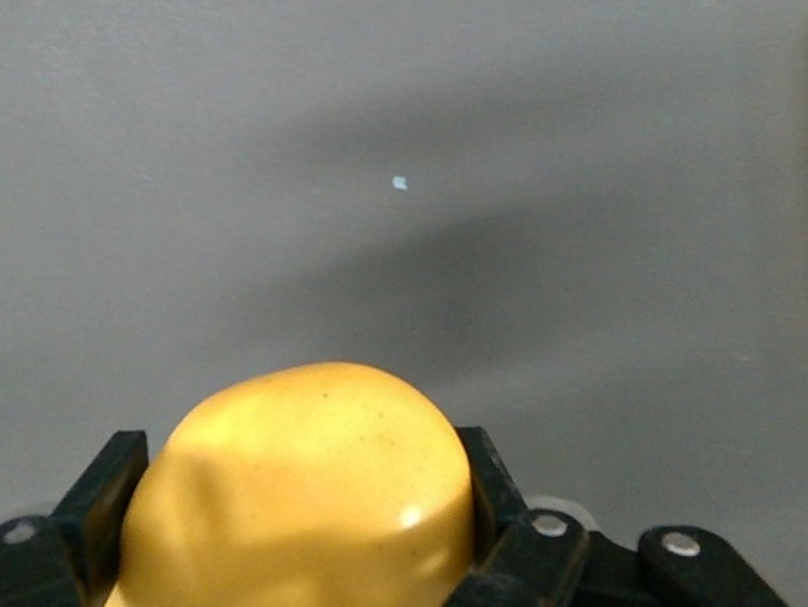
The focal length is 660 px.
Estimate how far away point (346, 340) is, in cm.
36.3
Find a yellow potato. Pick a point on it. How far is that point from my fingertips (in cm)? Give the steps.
Where the fingertips would meet: pixel (303, 482), depth ≈ 16.4 cm
Yellow potato: pixel (302, 507), depth ≈ 11.9 cm
Forward = object depth - fingertip depth = 11.9 - 16.4 = -4.5 cm
Right of the fingertips ≈ 0.3 cm
Down from the fingertips ≈ -1.3 cm
Distance = √(forward² + right² + down²) = √((-4.5)² + 0.3² + (-1.3)²) = 4.7 cm
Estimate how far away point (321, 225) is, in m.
0.343
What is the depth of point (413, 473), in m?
0.124
